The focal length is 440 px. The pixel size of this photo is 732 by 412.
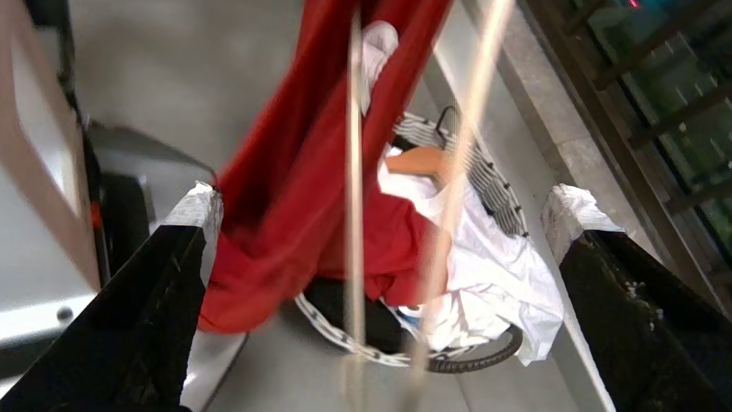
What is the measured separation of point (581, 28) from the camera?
853 mm

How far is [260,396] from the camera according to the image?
0.747 metres

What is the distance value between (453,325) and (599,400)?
1.929 ft

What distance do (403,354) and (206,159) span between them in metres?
0.578

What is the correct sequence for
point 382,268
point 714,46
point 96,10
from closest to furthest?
point 382,268 → point 714,46 → point 96,10

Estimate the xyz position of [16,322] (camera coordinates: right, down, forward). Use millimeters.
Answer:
(-261, 87, 311)

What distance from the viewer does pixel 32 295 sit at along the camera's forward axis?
29.5 centimetres

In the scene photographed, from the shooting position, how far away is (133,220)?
1.862ft

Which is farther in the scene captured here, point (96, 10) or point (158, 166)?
point (96, 10)

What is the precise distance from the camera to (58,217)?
257mm

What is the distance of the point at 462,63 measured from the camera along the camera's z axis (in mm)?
1025

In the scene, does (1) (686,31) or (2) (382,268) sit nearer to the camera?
(2) (382,268)

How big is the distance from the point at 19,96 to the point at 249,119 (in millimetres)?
693

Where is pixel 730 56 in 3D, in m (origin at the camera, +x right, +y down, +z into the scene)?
(0.546, -0.223, 0.670)

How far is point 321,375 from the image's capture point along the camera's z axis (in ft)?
2.583

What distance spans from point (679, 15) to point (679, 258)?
1.277ft

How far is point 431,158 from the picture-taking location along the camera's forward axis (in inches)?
24.91

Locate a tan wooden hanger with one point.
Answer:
(418, 161)
